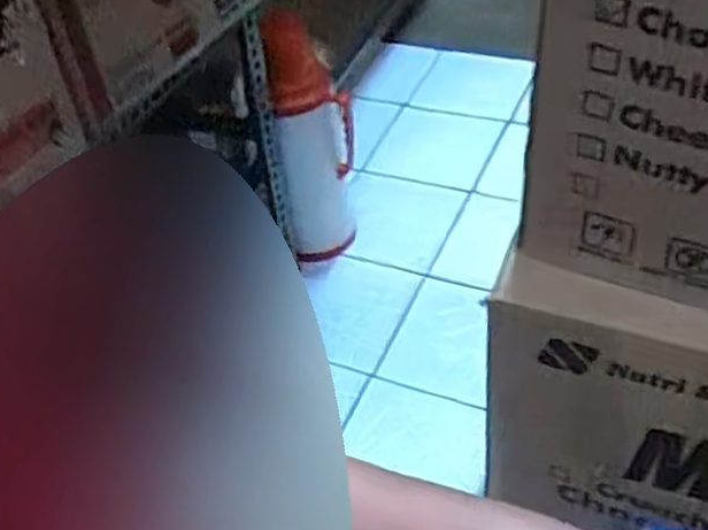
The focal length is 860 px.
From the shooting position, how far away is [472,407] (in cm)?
111.0

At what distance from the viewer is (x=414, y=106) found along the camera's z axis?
1.542m

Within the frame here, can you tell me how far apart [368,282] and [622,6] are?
0.802m

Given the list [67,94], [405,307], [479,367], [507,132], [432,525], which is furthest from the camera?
[507,132]

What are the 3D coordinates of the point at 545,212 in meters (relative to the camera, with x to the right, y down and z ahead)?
(0.162, -0.045, 0.732)

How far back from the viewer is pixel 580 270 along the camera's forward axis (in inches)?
29.76

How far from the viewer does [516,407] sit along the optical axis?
816mm

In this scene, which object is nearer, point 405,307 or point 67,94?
point 67,94

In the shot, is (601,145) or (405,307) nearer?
(601,145)

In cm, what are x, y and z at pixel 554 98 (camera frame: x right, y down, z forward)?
(14.9, -12.4, 64.4)

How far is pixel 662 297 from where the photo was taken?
28.68 inches

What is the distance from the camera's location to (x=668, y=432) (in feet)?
2.472

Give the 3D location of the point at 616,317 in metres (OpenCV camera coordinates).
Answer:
(0.231, 0.047, 0.761)

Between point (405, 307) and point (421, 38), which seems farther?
point (421, 38)

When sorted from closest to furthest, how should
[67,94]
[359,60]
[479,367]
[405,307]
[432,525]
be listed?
[432,525]
[67,94]
[479,367]
[405,307]
[359,60]

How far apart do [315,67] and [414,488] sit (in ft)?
2.725

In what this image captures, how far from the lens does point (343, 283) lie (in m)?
1.318

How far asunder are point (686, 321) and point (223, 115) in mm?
675

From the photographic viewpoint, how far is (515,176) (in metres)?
1.393

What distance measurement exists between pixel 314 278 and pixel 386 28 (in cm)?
58.7

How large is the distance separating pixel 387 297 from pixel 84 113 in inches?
24.57

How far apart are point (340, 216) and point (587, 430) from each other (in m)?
0.635

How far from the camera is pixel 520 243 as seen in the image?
0.768 meters
